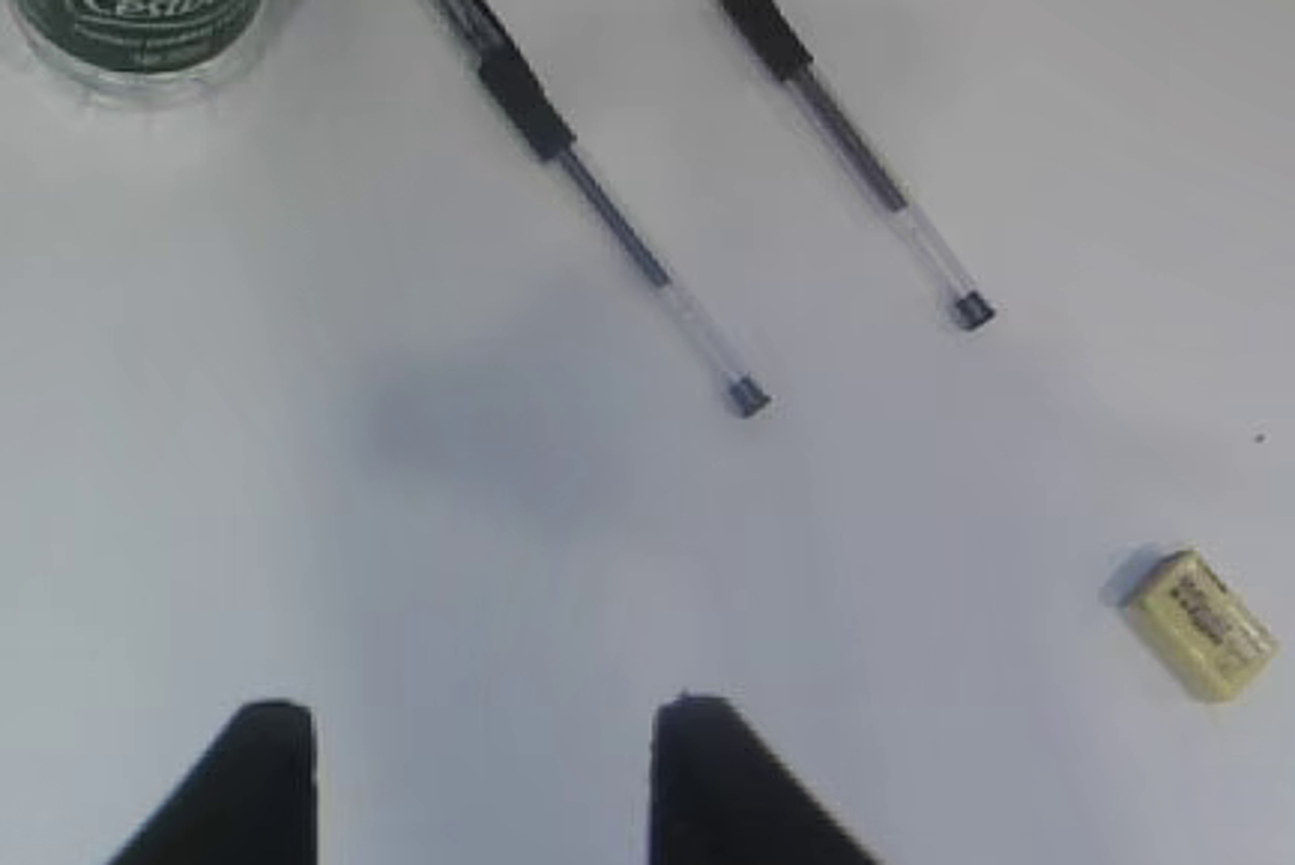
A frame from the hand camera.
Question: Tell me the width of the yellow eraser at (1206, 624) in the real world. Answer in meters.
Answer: 0.024 m

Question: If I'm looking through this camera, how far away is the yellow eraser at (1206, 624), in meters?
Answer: 0.368 m

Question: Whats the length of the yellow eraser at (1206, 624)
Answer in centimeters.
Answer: 3.4 cm

